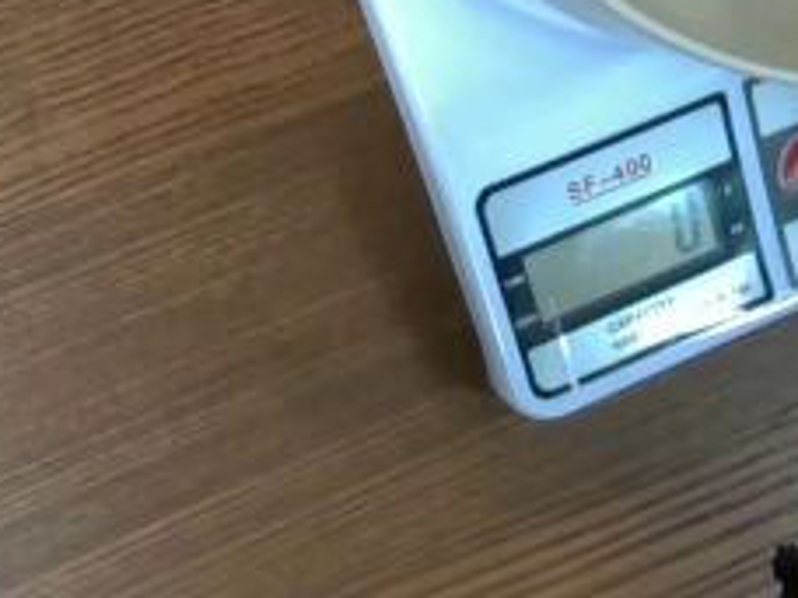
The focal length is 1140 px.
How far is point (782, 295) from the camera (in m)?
0.28
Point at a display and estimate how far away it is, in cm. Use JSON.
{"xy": [645, 243], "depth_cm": 27.4}
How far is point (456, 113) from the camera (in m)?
0.26
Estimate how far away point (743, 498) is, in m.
0.30
